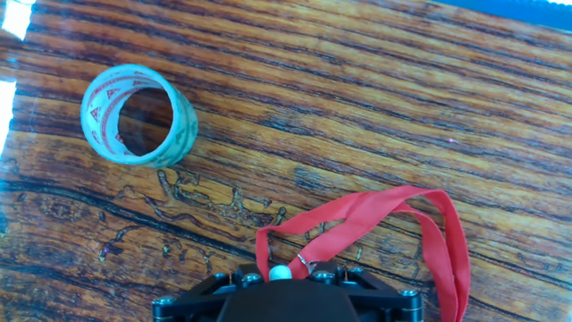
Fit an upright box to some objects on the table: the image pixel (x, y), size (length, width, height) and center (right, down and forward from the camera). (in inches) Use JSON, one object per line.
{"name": "white tape roll", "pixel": [103, 99], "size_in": [3.6, 3.3, 2.4], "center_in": [-5.2, -1.5, 15.1]}

